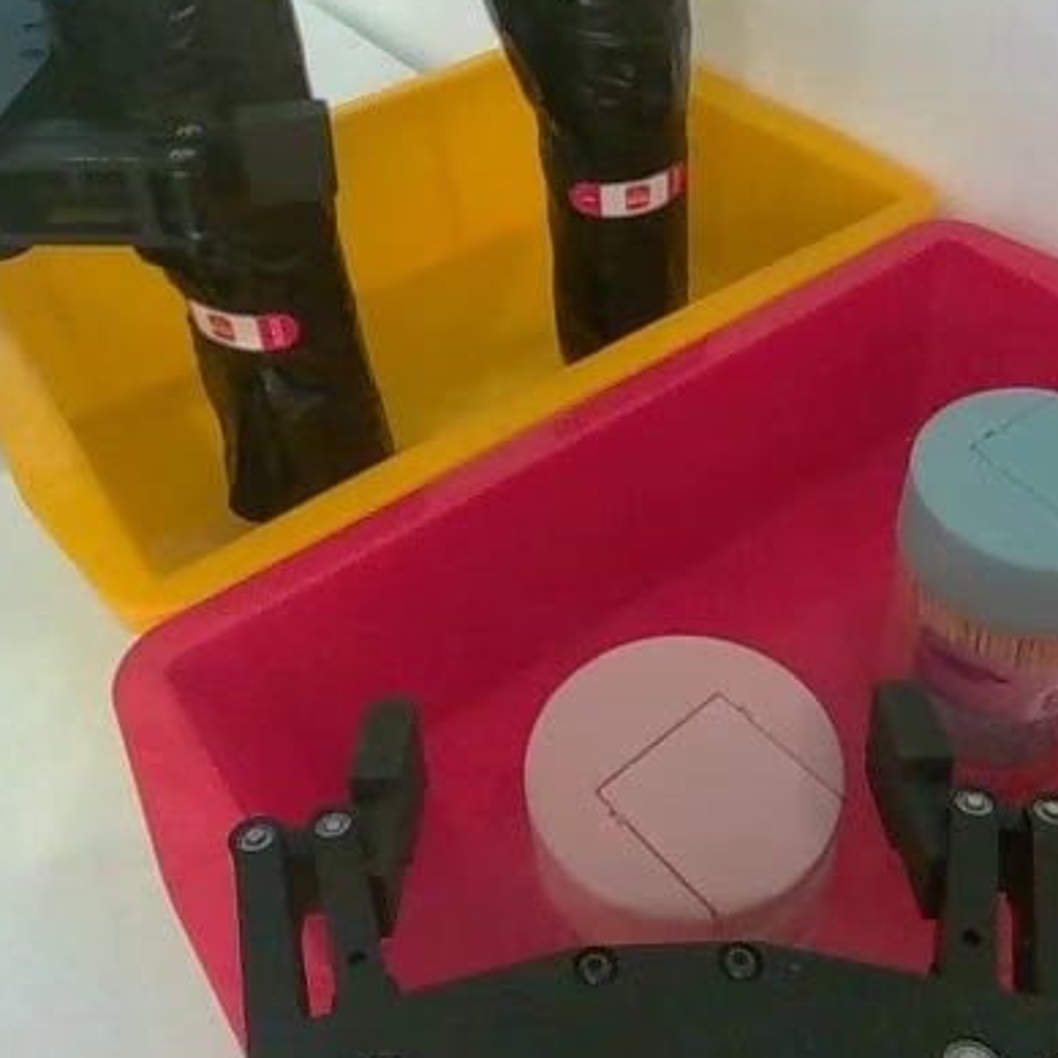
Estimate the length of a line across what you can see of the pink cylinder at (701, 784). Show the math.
Real span: about 4.8 cm
Opposite edges: (526, 784), (844, 784)
Span in the image = 844 - 526 = 318 px
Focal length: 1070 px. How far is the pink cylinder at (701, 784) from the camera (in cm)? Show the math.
Depth = focal length * real span / span in the image = 1070 * 4.8 / 318 = 16.2 cm
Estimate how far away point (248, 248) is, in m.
0.25
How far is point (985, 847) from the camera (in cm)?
14.3
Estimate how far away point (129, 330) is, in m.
0.35
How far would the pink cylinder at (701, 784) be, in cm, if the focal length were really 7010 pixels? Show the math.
Depth = focal length * real span / span in the image = 7010 * 4.8 / 318 = 105.8 cm
